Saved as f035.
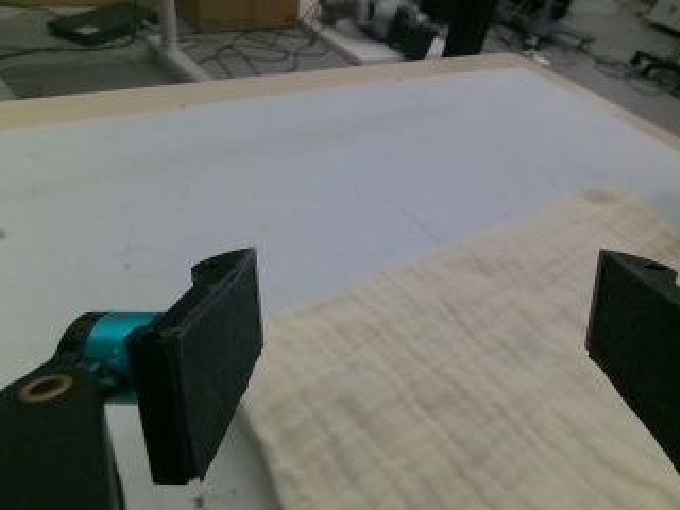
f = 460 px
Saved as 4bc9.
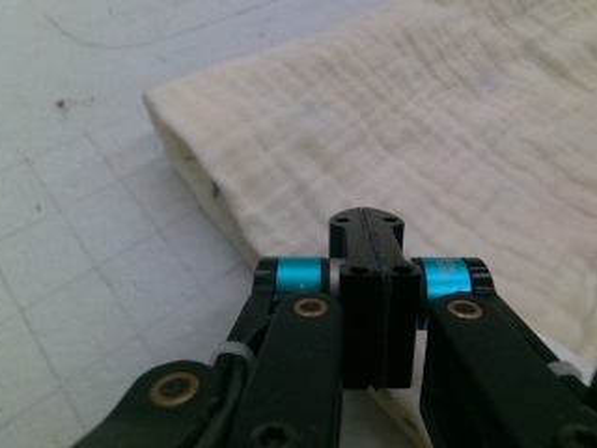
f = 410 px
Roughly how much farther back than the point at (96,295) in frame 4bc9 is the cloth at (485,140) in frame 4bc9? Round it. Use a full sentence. The cloth at (485,140) in frame 4bc9 is more remote from the camera than the point at (96,295) in frame 4bc9 by 2 inches.
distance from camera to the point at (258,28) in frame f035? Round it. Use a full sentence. In camera coordinates, the point at (258,28) in frame f035 has a depth of 90 inches.
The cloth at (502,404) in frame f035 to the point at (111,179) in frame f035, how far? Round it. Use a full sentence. Between the cloth at (502,404) in frame f035 and the point at (111,179) in frame f035, the distance is 9 inches.
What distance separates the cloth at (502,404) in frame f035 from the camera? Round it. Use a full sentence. The cloth at (502,404) in frame f035 is at a depth of 7 inches.
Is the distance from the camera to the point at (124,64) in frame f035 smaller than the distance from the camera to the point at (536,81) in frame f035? no
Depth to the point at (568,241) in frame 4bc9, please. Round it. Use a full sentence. Along the camera's viewing axis, the point at (568,241) in frame 4bc9 is 5 inches out.
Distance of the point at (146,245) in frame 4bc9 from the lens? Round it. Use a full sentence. Measured from the camera, the point at (146,245) in frame 4bc9 is 5 inches away.
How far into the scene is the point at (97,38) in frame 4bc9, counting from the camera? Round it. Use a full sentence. Measured from the camera, the point at (97,38) in frame 4bc9 is 7 inches away.
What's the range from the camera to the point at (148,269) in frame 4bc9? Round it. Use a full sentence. Relative to the camera, the point at (148,269) in frame 4bc9 sits at a depth of 5 inches.
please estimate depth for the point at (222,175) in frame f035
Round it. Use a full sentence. The camera's distance to the point at (222,175) in frame f035 comes out to 11 inches.
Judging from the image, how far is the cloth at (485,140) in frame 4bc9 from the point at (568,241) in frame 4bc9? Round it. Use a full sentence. The cloth at (485,140) in frame 4bc9 and the point at (568,241) in frame 4bc9 sit about 2 inches from each other.
